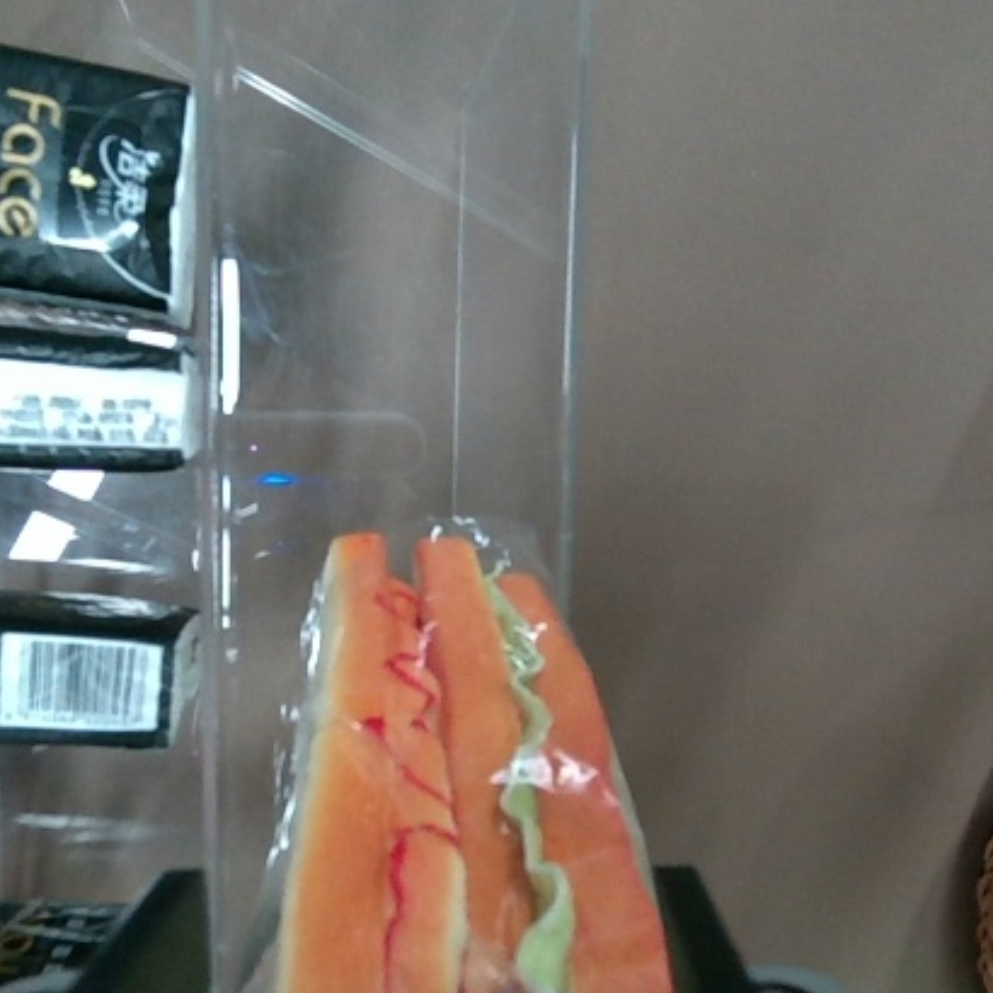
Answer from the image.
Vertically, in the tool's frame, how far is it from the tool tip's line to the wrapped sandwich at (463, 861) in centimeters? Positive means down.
-1.9

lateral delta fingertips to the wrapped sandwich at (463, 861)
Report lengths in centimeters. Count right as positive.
0.6

